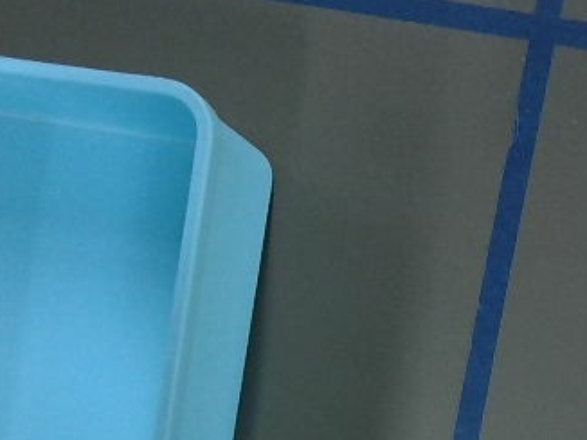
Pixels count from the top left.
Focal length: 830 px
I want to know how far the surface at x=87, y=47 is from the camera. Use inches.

14.4 inches

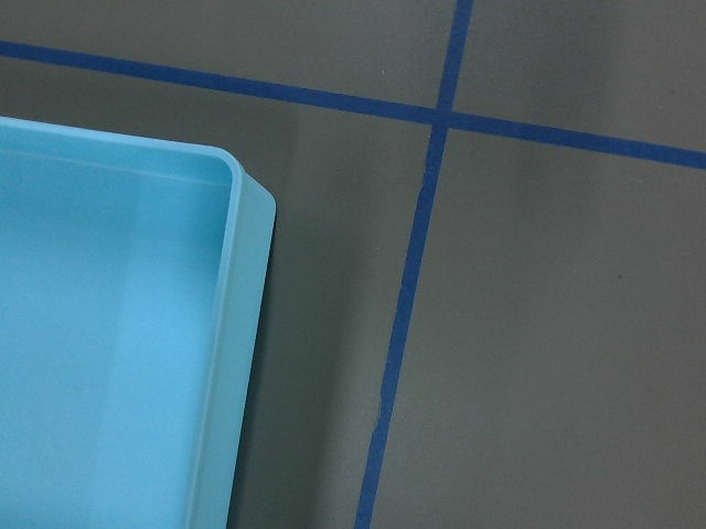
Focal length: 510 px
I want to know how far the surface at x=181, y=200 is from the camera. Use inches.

13.6 inches

